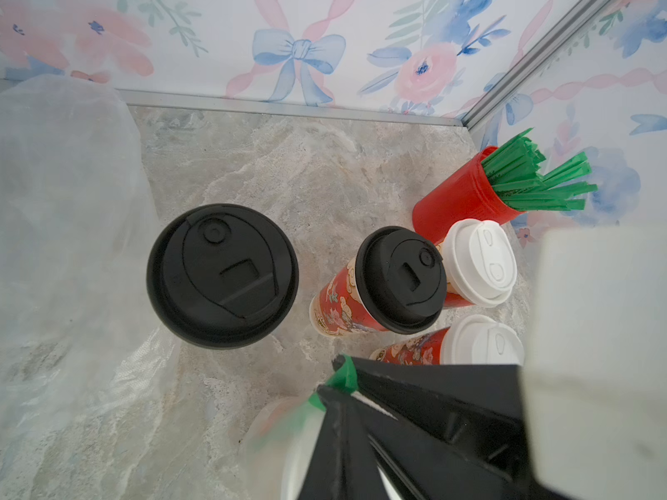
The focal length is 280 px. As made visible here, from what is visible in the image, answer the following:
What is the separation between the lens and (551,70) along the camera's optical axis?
570mm

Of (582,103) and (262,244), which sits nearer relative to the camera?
(262,244)

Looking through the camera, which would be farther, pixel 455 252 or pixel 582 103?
pixel 582 103

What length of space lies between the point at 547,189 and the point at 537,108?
0.371 m

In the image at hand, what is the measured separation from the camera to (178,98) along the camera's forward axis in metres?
0.391

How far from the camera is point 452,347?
234mm

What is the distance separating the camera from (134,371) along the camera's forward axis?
278 millimetres

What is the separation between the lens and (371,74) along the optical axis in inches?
19.72

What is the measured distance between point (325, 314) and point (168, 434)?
18.3cm

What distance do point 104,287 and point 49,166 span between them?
0.136 meters

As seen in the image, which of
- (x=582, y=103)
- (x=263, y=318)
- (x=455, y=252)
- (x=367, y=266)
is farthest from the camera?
(x=582, y=103)

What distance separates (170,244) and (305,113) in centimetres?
38.4

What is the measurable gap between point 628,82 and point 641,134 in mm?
90

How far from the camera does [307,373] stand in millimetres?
342

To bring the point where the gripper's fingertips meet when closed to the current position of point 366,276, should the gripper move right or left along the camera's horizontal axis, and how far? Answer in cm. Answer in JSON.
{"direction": "right", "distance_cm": 2.2}

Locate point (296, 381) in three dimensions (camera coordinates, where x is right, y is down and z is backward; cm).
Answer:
(-4.4, 14.7, -33.4)

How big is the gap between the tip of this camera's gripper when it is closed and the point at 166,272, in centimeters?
12.0

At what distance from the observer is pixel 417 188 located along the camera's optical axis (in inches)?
21.02

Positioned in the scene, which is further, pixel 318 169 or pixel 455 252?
pixel 318 169

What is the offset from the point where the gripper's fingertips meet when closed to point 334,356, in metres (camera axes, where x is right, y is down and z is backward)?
(-0.003, 0.077, -0.268)

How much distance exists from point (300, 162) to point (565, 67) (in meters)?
0.577

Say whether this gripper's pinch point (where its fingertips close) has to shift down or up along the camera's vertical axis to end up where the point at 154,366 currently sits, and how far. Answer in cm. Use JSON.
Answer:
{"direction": "down", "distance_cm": 5.7}

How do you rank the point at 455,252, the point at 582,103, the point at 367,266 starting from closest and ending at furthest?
the point at 367,266
the point at 455,252
the point at 582,103

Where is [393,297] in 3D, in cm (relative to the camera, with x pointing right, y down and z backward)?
(4.6, 3.4, -21.0)

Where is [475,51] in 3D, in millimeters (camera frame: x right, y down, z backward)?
(273, -356, -530)

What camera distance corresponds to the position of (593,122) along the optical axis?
0.526 metres

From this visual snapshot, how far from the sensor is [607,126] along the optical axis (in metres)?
0.508
